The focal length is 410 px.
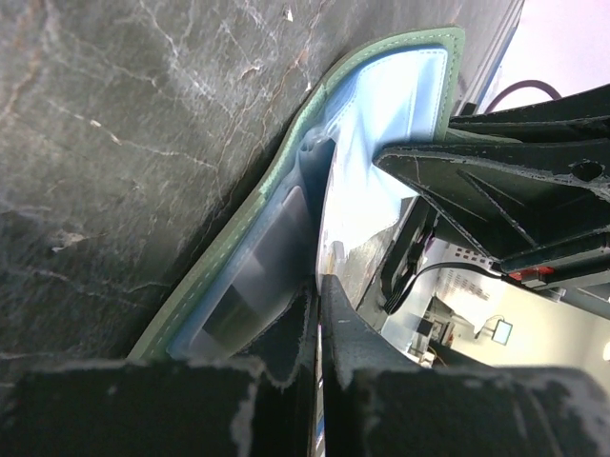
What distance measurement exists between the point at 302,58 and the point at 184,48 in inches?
1.73

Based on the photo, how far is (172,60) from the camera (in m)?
0.078

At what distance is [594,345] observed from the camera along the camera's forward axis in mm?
4095

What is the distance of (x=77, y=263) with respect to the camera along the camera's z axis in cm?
7.6

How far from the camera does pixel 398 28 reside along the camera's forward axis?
0.554 feet

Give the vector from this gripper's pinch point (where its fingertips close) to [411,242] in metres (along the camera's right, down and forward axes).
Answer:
(0.081, -0.008, 0.182)

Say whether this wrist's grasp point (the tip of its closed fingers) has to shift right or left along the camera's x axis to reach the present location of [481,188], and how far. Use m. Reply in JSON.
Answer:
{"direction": "right", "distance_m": 0.068}

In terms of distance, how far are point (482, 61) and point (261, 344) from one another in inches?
15.47

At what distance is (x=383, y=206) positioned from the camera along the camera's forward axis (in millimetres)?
202

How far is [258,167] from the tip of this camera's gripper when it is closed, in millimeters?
52

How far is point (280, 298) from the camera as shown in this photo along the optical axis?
0.141 metres

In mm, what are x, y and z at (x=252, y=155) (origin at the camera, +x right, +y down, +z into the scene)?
(-14, -19, 111)

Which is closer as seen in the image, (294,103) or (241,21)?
(241,21)

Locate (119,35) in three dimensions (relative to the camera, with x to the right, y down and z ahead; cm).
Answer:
(-3.0, -3.1, 6.7)

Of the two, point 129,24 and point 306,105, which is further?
point 306,105

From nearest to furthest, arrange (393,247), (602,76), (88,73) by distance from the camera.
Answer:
(88,73)
(393,247)
(602,76)

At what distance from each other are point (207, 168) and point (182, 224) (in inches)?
0.55

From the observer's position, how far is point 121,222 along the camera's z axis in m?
0.081

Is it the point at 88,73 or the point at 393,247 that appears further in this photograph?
the point at 393,247

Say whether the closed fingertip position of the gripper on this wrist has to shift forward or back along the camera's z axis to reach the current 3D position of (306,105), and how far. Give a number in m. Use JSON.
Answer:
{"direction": "back", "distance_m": 0.025}

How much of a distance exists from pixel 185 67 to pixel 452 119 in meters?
0.127

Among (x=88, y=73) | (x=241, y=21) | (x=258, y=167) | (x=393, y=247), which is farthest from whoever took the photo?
(x=393, y=247)

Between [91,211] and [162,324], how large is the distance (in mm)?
34

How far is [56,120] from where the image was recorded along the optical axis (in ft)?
0.208

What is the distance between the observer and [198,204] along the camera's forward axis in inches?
3.90

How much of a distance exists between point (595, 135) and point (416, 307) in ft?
1.727

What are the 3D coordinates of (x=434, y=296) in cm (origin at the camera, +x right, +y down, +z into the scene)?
(27.3, 14.4, 85.8)
